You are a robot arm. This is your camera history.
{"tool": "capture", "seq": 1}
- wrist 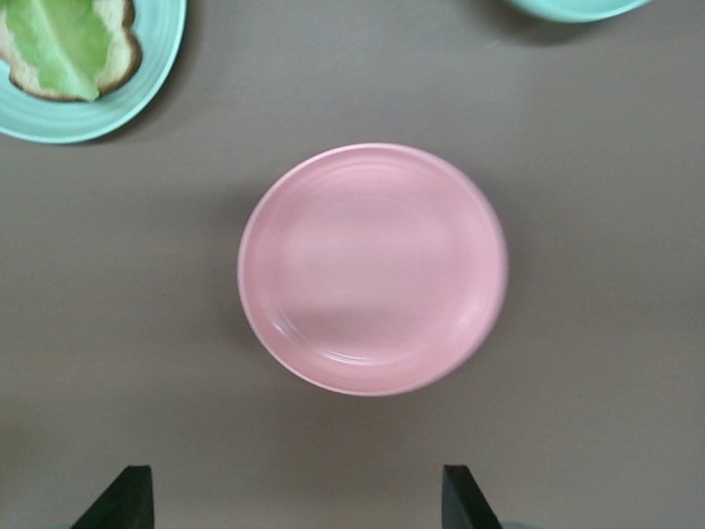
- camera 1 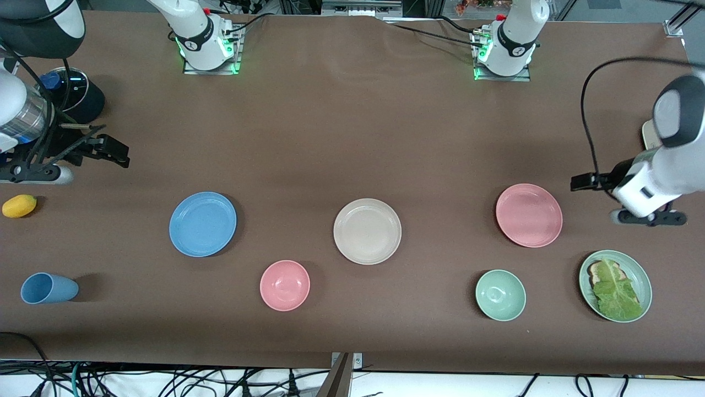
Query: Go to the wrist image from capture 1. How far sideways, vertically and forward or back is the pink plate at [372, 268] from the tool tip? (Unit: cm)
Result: 4.3 cm to the right, 6.0 cm up and 23.1 cm forward to reach the pink plate at [372, 268].
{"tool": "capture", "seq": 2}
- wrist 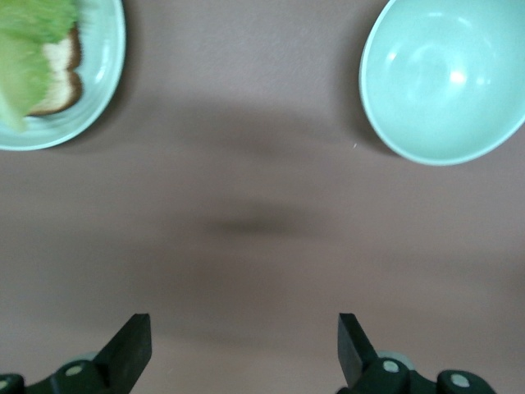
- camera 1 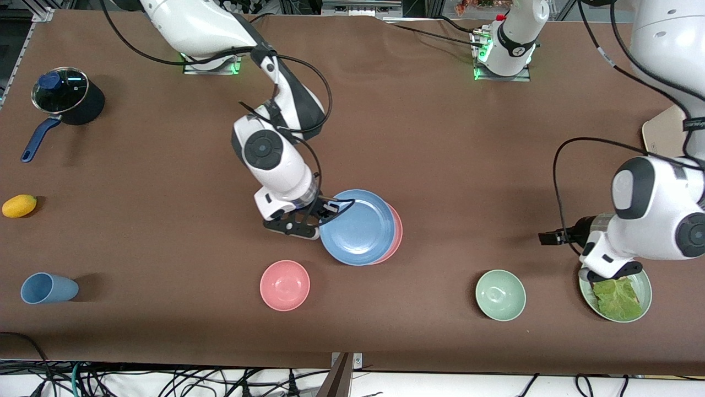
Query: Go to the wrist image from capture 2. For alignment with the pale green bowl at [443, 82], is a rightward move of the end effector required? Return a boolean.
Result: true
